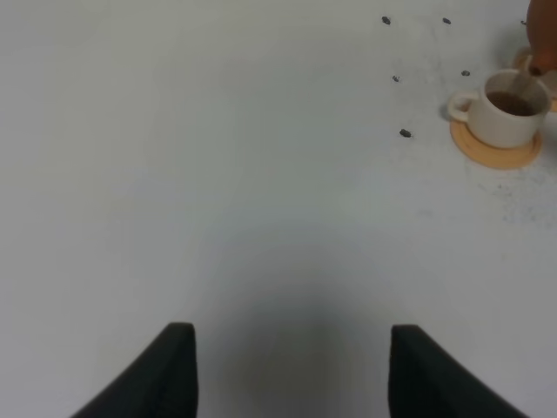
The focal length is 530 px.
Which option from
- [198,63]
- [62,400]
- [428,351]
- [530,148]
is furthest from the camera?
[198,63]

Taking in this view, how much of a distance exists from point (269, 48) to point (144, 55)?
111 millimetres

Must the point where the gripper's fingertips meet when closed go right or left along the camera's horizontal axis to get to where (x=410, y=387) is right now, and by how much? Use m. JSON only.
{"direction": "right", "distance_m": 0.022}

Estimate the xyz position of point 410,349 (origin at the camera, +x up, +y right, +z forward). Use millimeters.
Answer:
(-27, 25, 106)

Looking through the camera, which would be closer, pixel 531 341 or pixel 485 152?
pixel 531 341

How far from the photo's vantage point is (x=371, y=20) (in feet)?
1.678

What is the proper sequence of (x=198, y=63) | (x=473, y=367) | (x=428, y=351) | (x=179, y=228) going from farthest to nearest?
(x=198, y=63)
(x=179, y=228)
(x=473, y=367)
(x=428, y=351)

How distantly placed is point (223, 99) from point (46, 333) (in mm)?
225

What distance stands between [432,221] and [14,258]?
11.57 inches

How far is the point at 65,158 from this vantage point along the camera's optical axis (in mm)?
400

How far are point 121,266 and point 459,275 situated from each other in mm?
233

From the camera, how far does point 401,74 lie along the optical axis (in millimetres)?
475

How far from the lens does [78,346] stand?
328mm

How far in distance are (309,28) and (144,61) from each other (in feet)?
0.509

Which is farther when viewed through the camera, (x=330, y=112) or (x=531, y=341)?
(x=330, y=112)

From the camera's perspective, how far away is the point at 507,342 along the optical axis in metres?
0.348

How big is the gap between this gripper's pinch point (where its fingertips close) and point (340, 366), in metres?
0.221

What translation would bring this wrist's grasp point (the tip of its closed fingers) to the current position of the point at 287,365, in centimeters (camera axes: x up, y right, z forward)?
(-6.5, -0.1, 20.7)

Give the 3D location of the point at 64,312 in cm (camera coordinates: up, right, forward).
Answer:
(-6.3, -13.9, 33.9)

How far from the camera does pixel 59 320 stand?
0.335 m

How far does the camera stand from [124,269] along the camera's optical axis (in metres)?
0.357

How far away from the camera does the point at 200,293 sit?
1.152 feet

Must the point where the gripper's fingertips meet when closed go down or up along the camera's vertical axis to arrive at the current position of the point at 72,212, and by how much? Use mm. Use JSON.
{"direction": "up", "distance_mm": 30}

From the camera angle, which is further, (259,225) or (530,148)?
(530,148)

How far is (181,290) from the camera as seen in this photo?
35.2cm

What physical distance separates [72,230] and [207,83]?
16.9 centimetres

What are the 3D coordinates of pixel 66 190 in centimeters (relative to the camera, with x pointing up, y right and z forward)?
(1.6, -15.7, 38.6)
